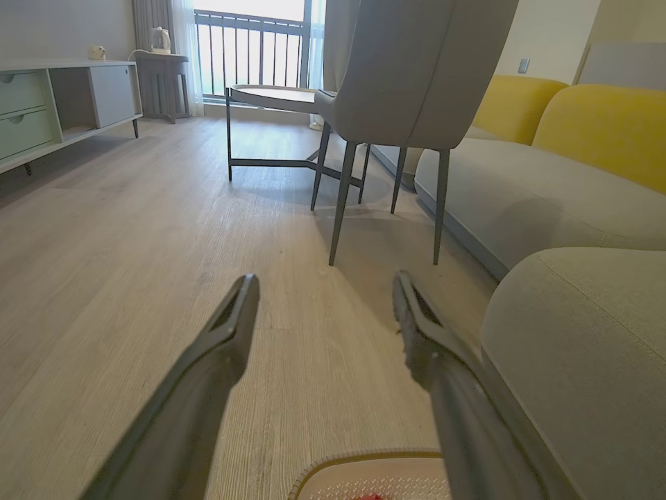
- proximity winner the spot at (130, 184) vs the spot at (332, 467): spot at (332, 467)
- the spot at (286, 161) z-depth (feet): 5.9
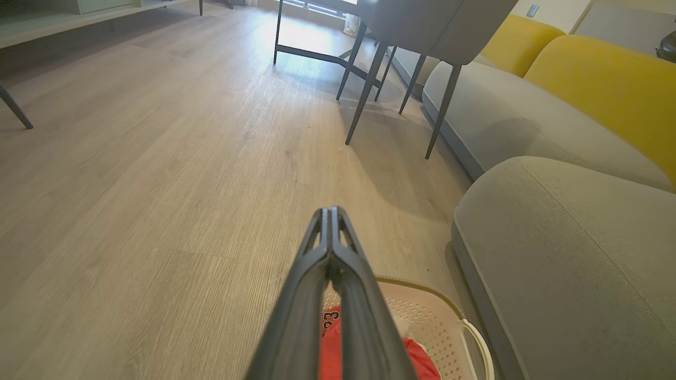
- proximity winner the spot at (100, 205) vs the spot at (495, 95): spot at (100, 205)
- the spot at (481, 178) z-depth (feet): 2.2
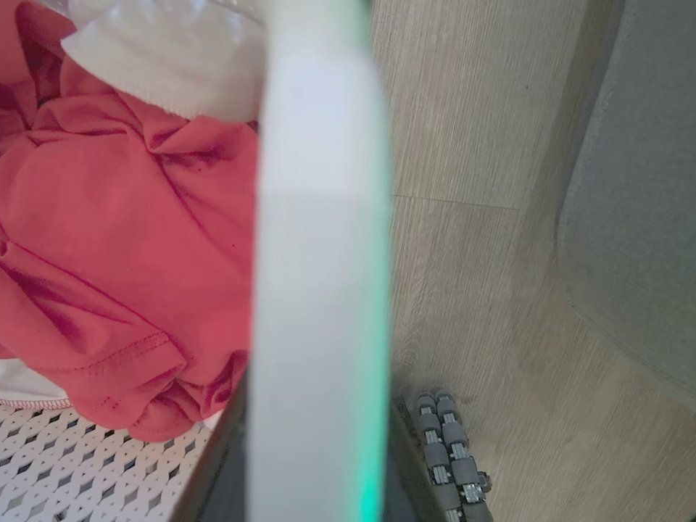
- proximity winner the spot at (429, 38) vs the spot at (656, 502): spot at (429, 38)
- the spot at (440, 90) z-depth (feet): 1.3
